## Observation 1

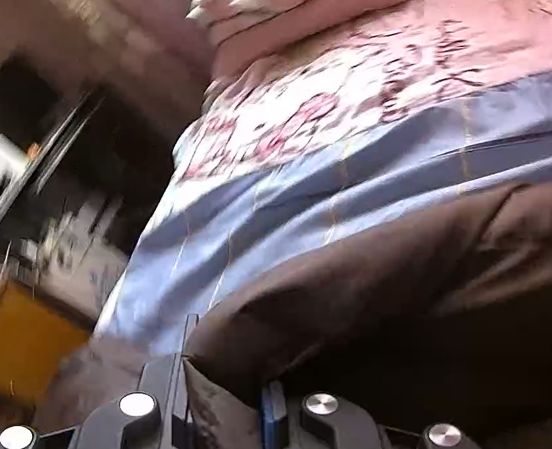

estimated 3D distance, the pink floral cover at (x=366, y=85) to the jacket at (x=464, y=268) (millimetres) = 502
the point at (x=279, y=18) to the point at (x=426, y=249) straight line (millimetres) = 859
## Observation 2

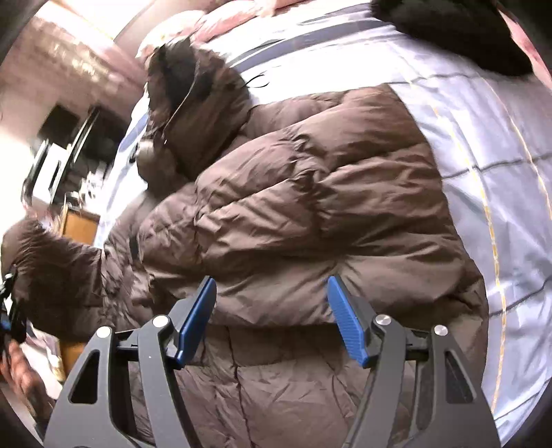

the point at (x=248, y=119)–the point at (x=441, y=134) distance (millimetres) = 283
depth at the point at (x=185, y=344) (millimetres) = 65
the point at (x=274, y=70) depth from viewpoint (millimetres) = 369
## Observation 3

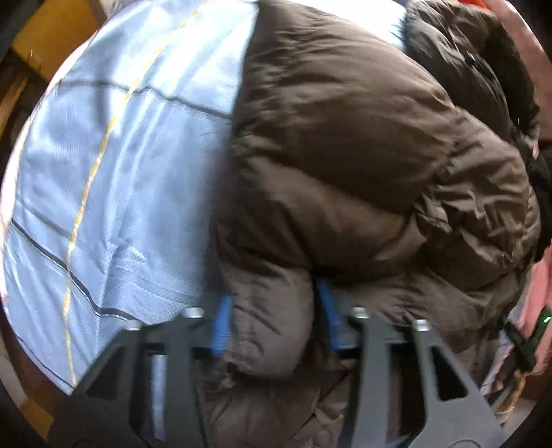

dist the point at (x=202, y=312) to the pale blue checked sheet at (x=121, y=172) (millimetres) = 104
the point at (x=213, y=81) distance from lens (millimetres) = 128
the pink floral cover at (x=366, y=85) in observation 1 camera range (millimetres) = 545
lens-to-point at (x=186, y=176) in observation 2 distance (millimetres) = 314
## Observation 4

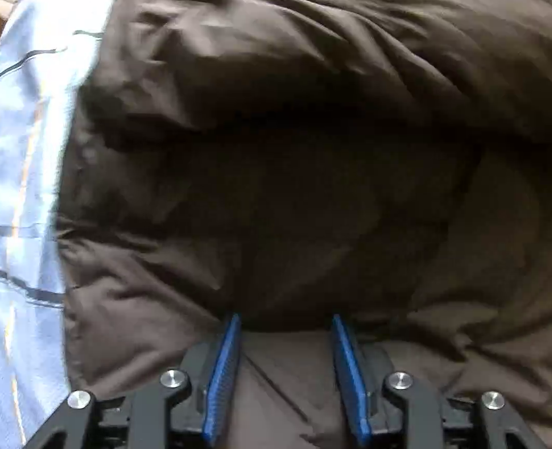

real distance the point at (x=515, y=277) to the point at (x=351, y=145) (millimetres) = 75
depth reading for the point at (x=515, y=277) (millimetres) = 88
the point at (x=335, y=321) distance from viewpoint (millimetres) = 102
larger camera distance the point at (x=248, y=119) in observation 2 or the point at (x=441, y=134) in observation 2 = point at (x=248, y=119) in observation 2
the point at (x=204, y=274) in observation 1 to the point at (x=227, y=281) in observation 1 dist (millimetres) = 51
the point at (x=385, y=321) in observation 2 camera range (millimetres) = 68
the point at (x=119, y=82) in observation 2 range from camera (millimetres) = 914
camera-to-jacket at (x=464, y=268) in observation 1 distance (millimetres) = 96
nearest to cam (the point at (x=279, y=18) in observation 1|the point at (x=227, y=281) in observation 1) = point at (x=227, y=281) in observation 1
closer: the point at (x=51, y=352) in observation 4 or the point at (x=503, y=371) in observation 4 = point at (x=503, y=371) in observation 4
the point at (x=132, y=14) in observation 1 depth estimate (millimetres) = 1176
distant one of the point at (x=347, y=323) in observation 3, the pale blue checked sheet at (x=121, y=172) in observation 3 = pale blue checked sheet at (x=121, y=172) in observation 3
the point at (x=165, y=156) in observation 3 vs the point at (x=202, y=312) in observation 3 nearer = point at (x=202, y=312) in observation 3
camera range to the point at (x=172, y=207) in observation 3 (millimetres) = 119
